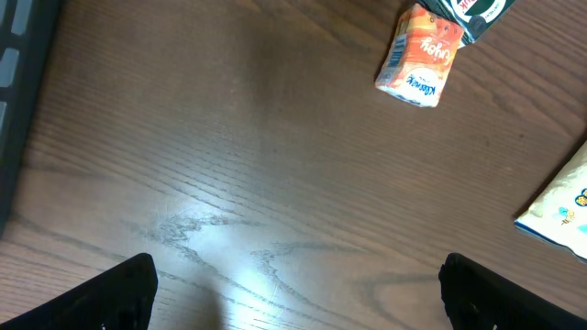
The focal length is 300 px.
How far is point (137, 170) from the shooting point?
0.259 m

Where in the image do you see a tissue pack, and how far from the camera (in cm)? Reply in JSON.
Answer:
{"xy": [419, 57], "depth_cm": 24.8}

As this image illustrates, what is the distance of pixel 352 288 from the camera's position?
12.11 inches

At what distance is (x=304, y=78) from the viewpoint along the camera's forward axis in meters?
0.270

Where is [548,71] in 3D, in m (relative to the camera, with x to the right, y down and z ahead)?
(0.264, -0.099, 0.307)

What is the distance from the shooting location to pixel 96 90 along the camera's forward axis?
9.66 inches

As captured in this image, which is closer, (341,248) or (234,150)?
(234,150)

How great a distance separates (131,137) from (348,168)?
0.644 feet

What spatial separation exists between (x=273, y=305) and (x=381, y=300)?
0.114m

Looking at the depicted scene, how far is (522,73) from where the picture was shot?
0.303 meters

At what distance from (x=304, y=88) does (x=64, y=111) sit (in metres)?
0.203

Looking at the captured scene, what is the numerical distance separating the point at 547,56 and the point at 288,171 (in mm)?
294

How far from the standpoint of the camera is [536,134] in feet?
1.035

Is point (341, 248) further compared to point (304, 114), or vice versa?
point (341, 248)

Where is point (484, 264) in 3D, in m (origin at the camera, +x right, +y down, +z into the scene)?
(0.211, 0.110, 0.328)

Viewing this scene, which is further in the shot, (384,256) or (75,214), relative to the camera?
(384,256)

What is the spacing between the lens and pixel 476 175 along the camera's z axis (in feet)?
1.021

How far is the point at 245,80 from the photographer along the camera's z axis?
263 millimetres
